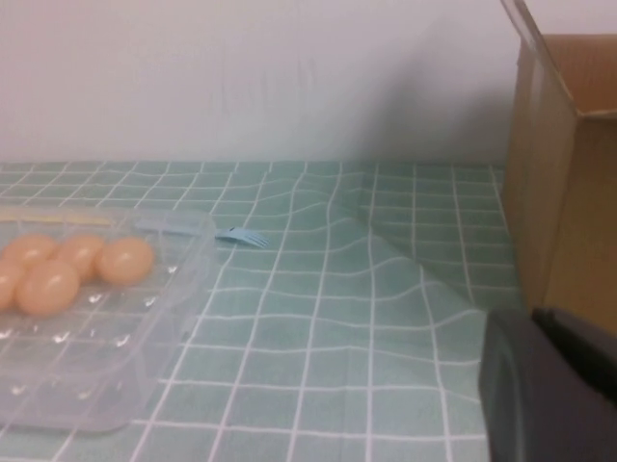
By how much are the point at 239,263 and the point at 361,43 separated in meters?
0.312

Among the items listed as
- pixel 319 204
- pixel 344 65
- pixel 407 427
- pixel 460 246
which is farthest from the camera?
pixel 344 65

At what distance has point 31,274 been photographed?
0.464m

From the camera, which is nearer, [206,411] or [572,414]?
[572,414]

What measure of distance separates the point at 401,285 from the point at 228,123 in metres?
0.370

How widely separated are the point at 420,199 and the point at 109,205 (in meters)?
0.357

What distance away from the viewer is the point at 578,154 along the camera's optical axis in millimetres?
339

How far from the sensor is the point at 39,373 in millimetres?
347

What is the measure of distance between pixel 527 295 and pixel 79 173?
1.883ft

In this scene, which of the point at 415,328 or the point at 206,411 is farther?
the point at 415,328

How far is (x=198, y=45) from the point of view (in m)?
0.704

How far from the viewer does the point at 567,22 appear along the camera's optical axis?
64.8 centimetres

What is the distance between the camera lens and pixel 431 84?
0.693 m

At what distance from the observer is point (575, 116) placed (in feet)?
1.084

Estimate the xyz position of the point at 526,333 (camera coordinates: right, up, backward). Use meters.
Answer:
(0.038, -0.016, -0.098)

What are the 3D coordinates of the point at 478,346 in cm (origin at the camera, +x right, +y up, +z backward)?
(12.8, -7.8, -41.9)

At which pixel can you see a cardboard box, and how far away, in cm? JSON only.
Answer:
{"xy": [565, 164], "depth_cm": 35.0}

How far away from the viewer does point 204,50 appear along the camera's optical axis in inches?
27.80
